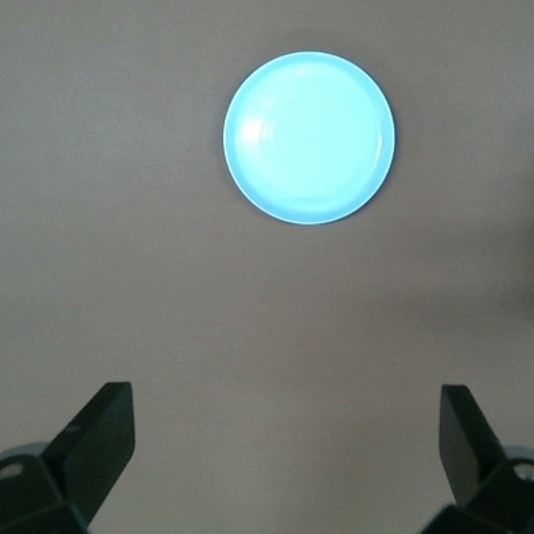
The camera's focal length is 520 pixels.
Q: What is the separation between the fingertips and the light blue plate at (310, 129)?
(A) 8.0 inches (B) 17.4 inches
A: B
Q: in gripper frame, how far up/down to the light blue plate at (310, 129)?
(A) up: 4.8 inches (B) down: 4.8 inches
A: A
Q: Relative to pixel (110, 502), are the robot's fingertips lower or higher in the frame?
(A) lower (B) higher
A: B
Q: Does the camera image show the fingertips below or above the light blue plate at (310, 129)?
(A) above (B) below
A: B
